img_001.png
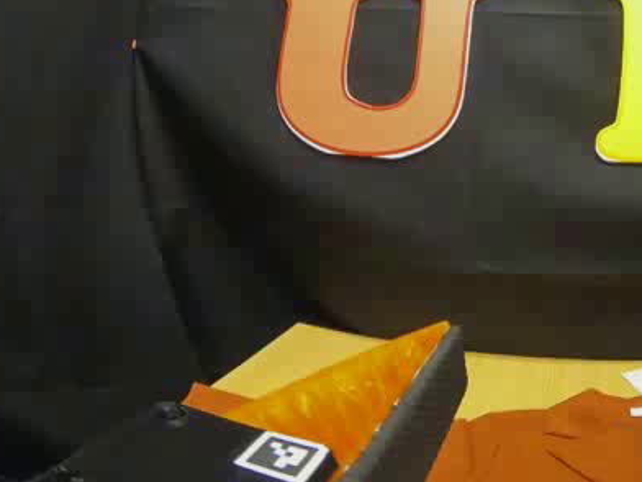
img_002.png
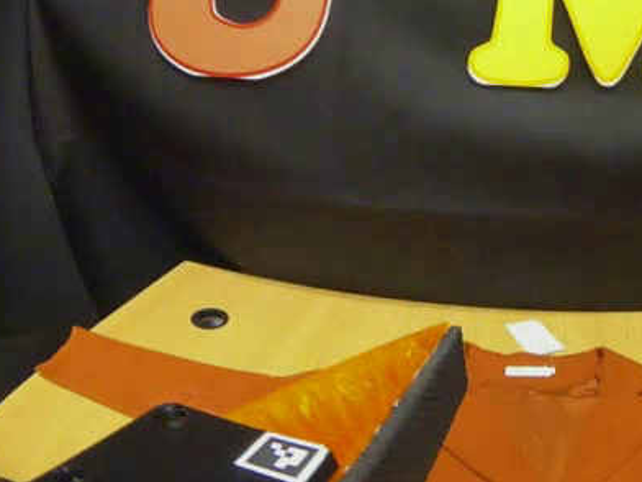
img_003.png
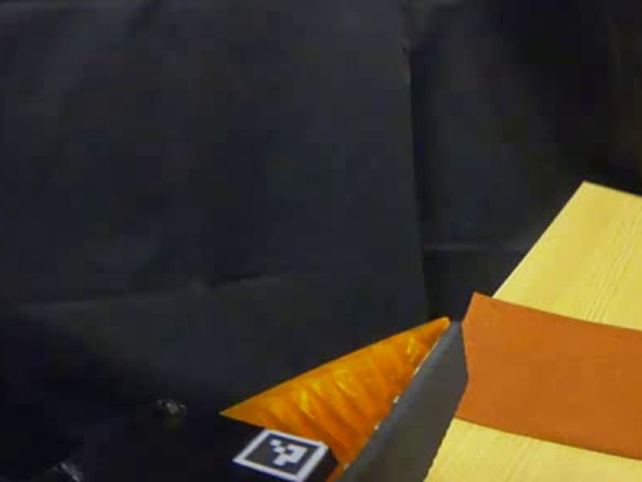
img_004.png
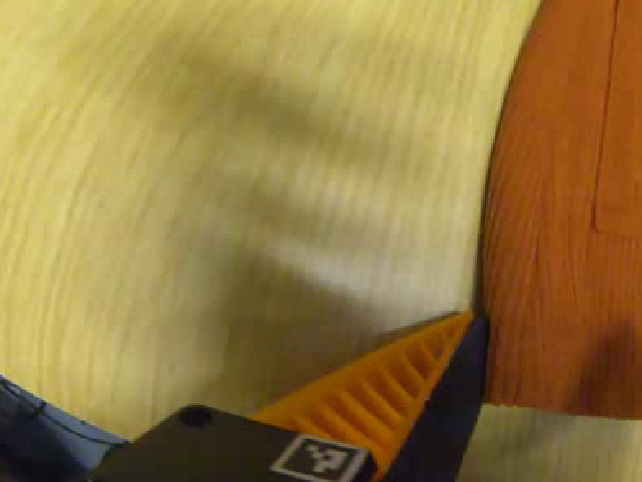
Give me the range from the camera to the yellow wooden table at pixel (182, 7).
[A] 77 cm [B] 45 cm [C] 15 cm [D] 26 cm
[C] 15 cm
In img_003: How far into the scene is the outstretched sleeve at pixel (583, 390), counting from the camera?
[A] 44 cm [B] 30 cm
[B] 30 cm
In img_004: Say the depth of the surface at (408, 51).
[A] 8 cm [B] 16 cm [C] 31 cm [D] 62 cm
[B] 16 cm
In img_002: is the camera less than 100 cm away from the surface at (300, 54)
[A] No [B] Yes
[B] Yes
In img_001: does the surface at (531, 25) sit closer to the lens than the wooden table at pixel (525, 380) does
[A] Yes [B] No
[A] Yes
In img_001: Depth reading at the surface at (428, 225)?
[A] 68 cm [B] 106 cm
[A] 68 cm
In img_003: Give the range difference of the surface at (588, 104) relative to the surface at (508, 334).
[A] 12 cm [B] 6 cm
[A] 12 cm
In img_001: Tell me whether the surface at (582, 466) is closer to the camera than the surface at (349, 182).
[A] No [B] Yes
[B] Yes
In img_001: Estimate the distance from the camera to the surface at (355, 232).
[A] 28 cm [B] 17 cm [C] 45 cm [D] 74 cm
[D] 74 cm
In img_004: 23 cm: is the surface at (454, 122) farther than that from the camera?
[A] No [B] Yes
[A] No
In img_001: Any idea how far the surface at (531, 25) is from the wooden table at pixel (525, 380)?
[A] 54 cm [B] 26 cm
[A] 54 cm
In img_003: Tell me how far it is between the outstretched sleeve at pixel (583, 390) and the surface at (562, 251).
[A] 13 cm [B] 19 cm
[B] 19 cm
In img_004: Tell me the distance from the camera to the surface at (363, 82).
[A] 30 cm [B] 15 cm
[B] 15 cm
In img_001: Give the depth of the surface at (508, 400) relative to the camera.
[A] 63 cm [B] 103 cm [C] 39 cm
[A] 63 cm
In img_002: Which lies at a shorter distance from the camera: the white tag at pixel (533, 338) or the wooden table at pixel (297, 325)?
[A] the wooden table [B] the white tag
[B] the white tag
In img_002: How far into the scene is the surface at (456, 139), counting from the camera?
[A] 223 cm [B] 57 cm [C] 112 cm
[B] 57 cm
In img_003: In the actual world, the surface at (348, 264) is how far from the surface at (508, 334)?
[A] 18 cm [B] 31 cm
[B] 31 cm
